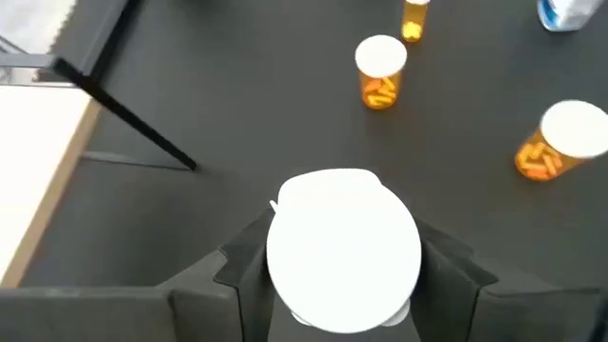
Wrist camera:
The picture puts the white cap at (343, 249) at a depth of 3.0 in.
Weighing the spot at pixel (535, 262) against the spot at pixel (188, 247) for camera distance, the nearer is the spot at pixel (535, 262).
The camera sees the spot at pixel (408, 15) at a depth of 13.6 in.
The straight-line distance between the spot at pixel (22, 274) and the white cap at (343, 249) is 9.2 in.
